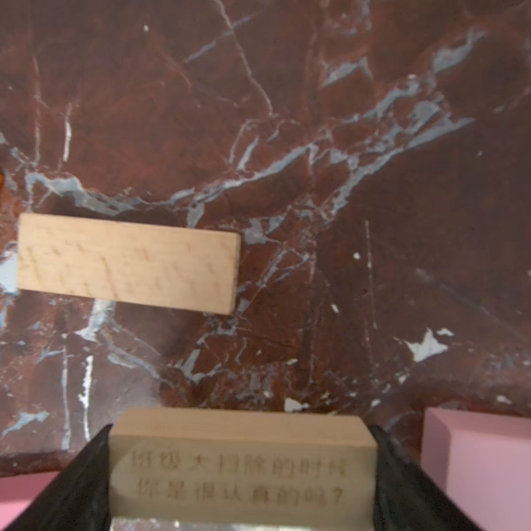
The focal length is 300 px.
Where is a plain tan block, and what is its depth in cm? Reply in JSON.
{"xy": [113, 260], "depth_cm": 9.9}
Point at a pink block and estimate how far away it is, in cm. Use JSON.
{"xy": [529, 474], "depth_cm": 8.9}
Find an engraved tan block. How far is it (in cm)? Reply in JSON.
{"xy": [202, 465], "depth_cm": 8.3}
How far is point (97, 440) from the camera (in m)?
0.085
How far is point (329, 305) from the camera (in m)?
0.105
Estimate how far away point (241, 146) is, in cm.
10.7
